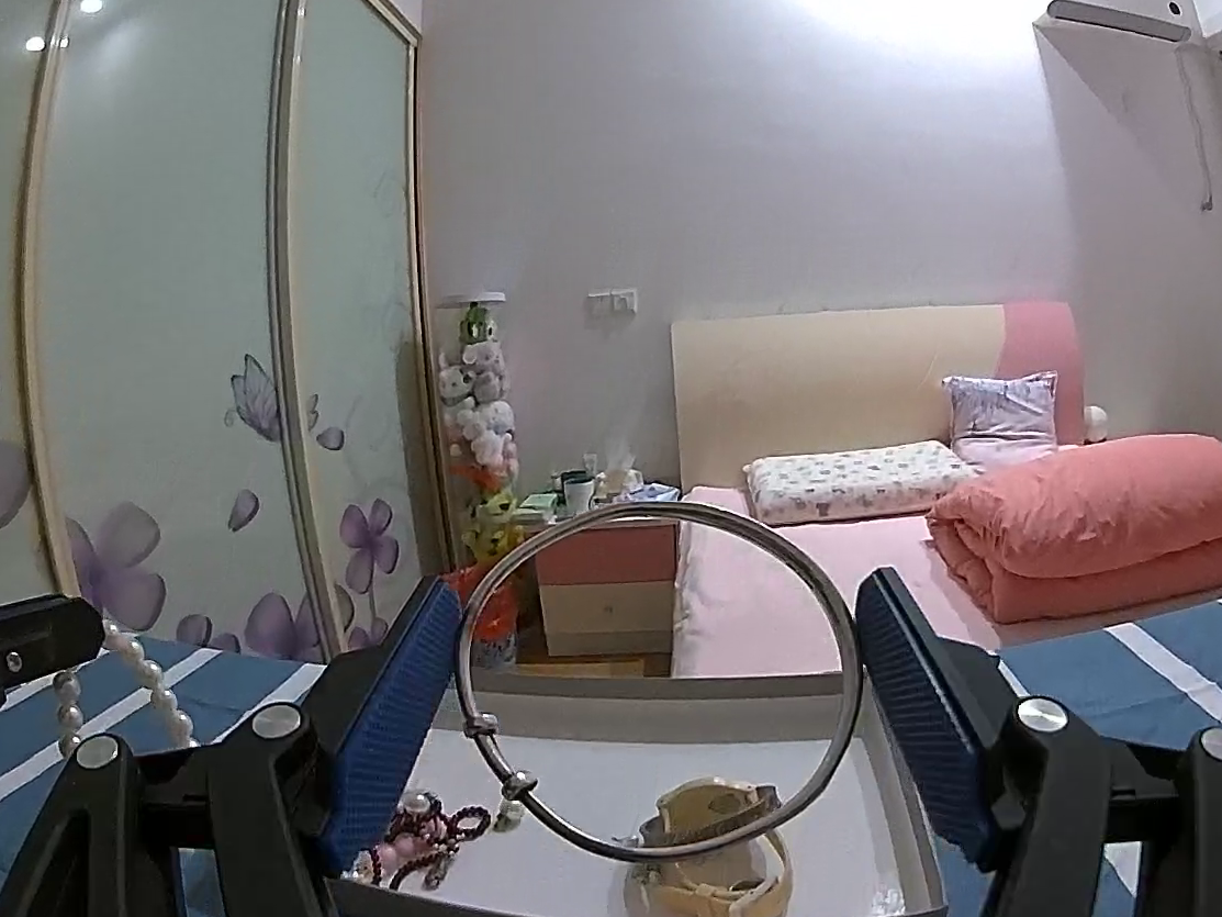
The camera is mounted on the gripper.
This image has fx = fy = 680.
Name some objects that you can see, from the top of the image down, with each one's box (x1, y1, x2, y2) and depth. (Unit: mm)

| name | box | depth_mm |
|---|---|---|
| white patterned pillow | [942, 371, 1057, 470] | 2034 |
| white patterned pillow | [745, 441, 975, 525] | 1800 |
| pink nightstand | [535, 521, 676, 658] | 2007 |

